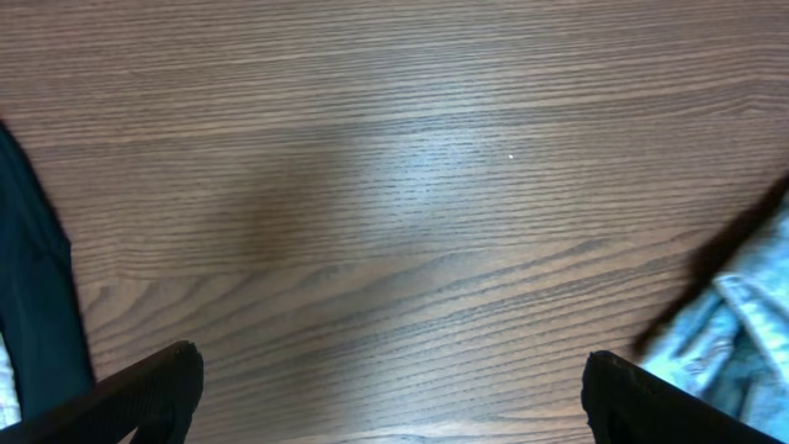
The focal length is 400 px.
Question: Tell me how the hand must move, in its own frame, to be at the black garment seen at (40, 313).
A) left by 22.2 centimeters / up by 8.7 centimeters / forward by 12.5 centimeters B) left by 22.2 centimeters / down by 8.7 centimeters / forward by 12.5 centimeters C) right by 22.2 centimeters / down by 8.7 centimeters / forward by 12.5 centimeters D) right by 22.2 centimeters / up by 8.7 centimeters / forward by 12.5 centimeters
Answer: B)

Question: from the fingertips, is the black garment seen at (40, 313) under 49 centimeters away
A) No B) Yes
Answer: B)

